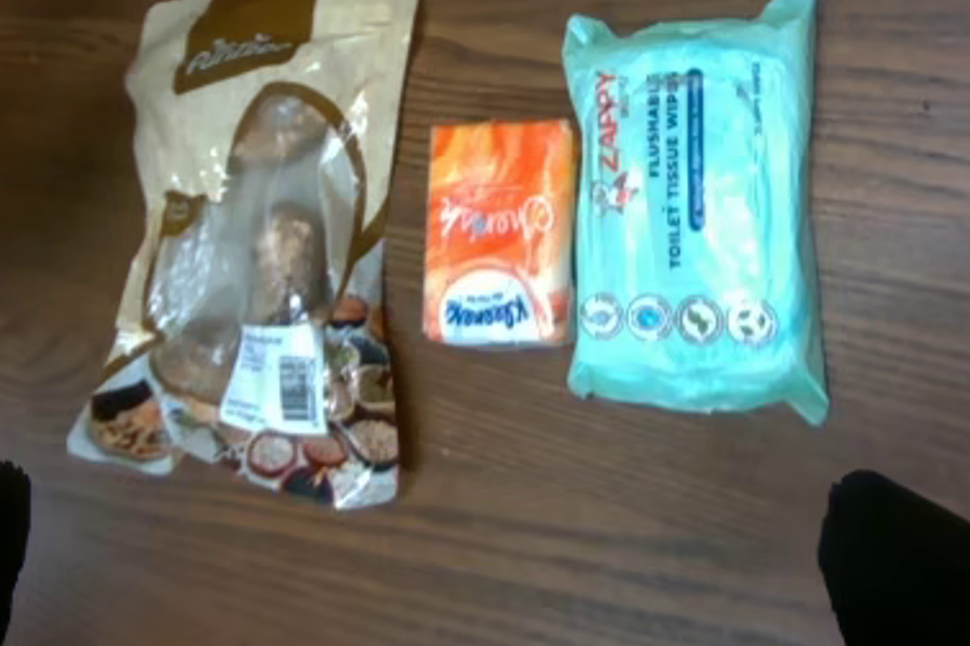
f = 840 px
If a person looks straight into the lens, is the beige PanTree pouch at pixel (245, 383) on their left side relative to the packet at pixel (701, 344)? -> no
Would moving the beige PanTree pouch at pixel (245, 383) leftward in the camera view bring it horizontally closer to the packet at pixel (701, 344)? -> no
